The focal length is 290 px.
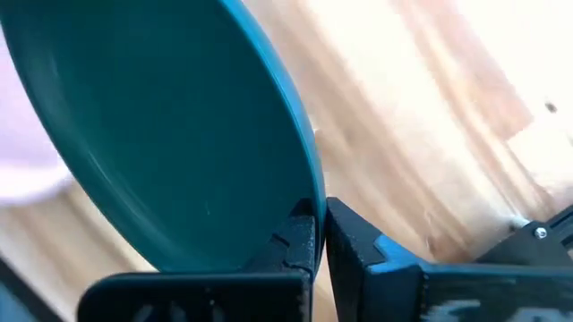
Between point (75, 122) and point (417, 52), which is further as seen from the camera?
point (417, 52)

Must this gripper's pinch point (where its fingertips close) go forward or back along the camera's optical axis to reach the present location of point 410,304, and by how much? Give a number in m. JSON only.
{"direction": "back", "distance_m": 0.067}

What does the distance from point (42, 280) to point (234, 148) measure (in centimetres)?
30.3

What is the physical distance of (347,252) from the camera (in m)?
0.071

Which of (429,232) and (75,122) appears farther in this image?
(429,232)

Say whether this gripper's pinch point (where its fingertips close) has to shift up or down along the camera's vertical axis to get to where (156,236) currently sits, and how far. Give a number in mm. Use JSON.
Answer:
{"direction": "down", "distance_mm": 25}

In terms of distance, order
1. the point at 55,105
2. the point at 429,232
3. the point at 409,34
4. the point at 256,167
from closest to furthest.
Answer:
the point at 256,167, the point at 55,105, the point at 409,34, the point at 429,232

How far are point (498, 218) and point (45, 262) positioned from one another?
17.45 inches

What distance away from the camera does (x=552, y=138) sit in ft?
0.865

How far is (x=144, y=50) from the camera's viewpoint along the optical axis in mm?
122

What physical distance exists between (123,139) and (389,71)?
0.703 feet

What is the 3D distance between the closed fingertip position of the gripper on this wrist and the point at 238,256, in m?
0.060

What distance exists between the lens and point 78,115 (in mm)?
155

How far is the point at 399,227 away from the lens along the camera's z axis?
27.7 cm

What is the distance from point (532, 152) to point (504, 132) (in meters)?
0.033

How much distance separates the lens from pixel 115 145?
0.157 meters

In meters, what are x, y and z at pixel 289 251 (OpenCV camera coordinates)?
(0.000, 0.020, 0.066)

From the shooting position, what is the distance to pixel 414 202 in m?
0.273

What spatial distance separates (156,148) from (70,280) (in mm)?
241

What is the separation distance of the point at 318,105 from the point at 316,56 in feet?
0.137

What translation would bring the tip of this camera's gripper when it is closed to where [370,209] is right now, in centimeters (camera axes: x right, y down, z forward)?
(6.4, 2.7, 16.5)

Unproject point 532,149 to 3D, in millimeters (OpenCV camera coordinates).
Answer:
(223, -11, 265)

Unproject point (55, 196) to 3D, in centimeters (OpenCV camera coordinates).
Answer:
(-22.5, 3.3, 27.3)

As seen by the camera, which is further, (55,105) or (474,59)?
(474,59)

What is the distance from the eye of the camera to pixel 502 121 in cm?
26.2

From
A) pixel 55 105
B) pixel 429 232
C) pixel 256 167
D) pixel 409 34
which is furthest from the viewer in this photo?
pixel 429 232

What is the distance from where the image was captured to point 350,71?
0.255 meters
